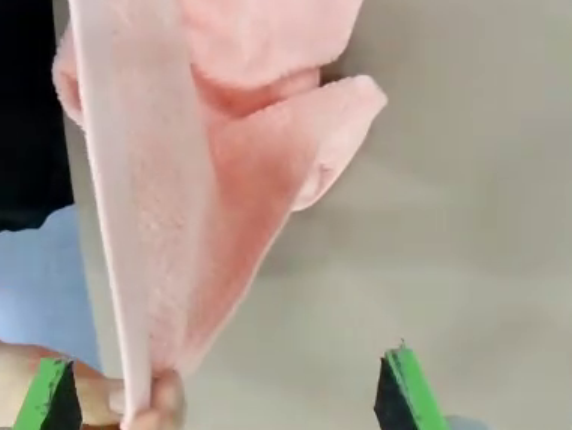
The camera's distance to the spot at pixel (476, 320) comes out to 21.3 inches.
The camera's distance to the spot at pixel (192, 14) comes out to 17.0 inches.
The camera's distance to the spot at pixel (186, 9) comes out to 16.9 inches.
